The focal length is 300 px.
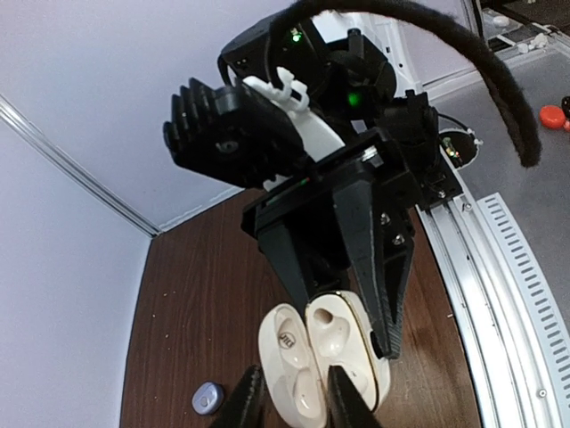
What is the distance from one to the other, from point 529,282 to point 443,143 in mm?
288

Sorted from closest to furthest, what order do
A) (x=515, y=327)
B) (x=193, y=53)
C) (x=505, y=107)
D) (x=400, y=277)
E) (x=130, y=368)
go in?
(x=505, y=107)
(x=400, y=277)
(x=515, y=327)
(x=193, y=53)
(x=130, y=368)

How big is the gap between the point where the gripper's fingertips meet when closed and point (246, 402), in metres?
0.028

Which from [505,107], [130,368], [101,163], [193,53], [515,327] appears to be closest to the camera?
[505,107]

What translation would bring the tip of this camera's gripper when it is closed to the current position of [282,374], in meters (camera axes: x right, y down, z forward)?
(-0.005, 0.002, 0.007)

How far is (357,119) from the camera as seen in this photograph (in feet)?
0.795

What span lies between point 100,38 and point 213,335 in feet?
2.094

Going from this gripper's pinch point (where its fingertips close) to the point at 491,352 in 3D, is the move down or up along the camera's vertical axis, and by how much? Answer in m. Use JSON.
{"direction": "down", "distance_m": 0.098}

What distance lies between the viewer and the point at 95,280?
0.652 m

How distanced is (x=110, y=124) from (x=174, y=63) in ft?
0.760

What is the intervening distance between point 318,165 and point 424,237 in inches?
12.34

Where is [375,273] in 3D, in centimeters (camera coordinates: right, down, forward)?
(3.4, 2.0, 11.9)

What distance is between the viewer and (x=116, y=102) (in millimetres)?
566

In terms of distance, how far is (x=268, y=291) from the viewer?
0.506 m

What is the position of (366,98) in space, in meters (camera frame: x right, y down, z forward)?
(0.059, -0.101, 0.223)

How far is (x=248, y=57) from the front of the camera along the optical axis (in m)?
0.161

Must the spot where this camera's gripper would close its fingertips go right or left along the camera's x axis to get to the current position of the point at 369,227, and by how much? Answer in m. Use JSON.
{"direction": "right", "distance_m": 0.031}

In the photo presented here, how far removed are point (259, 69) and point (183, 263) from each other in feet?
1.985

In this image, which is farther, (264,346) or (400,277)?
(400,277)

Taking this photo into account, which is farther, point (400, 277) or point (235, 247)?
point (235, 247)

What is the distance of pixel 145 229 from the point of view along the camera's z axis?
87.0 centimetres

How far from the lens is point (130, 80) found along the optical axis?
0.532m

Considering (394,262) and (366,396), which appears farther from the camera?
(394,262)

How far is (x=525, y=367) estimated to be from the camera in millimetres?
242

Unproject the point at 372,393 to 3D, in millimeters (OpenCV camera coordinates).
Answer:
(29, 62, 95)

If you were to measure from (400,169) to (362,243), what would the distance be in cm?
5.1

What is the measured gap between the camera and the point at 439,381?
0.293 meters
